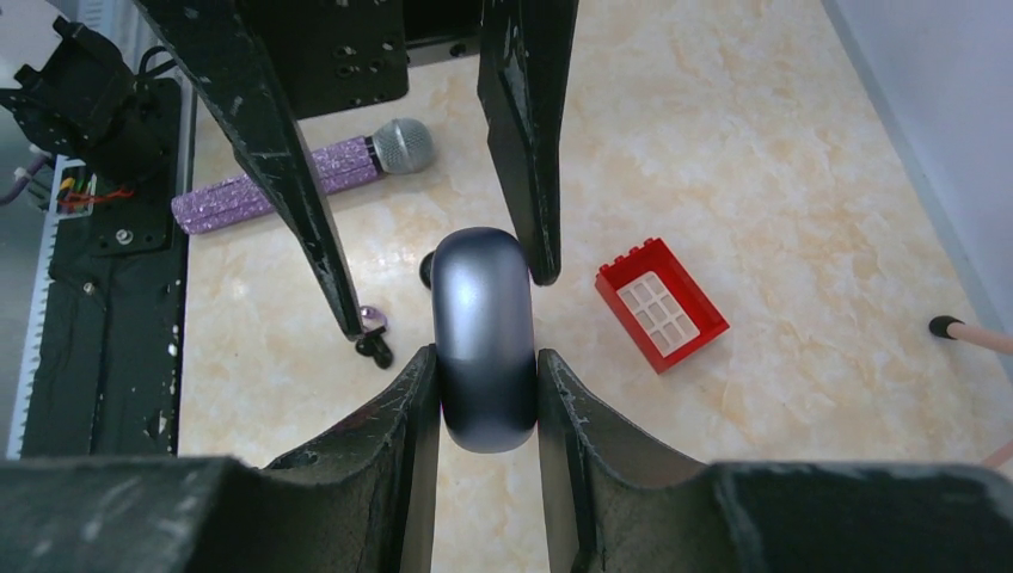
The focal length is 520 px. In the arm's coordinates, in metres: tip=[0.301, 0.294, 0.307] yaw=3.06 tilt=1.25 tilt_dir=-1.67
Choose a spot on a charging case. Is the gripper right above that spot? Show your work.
Charging case: pixel (483, 299)
Where the gripper would land: (493, 361)
Offset right in the image ≈ -0.003 m
Offset up in the image ≈ 0.012 m
Image right, in the arm's axes = (cos(yaw), sin(yaw)) = (cos(3.06), sin(3.06)) = (-0.997, 0.082)
Image up, in the arm's axes = (-sin(yaw), cos(yaw)) = (-0.082, -0.997)
Move = offset right · image right + offset up · image up = -0.003 · (-0.997, 0.082) + 0.012 · (-0.082, -0.997) = (0.002, -0.012) m
Goal = tip + move = (0.301, 0.294) + (0.002, -0.012) = (0.303, 0.282) m
Length of the move = √(0.002² + (-0.012)²) = 0.012 m
Lined up (within 0.02 m)? 0.012 < 0.02, so yes
